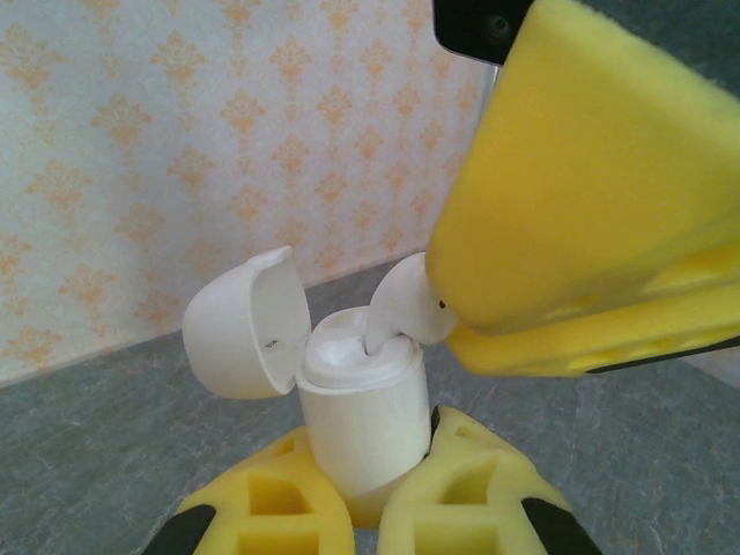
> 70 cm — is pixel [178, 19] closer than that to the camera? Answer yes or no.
Yes.
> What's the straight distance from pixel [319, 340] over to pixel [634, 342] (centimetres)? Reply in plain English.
As the crow flies, pixel [319, 340] to pixel [634, 342] is 5.8 cm.
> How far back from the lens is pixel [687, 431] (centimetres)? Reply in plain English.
Seen from the camera, pixel [687, 431] lies at a depth of 54.8 cm.
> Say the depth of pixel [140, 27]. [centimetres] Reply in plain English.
The range from the camera to pixel [140, 27] is 47.2 cm.
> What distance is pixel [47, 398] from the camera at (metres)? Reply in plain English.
From the viewpoint of this photo, pixel [47, 398] is 0.516 m away.
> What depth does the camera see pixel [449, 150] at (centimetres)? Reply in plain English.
The camera sees pixel [449, 150] at a depth of 85.5 cm.
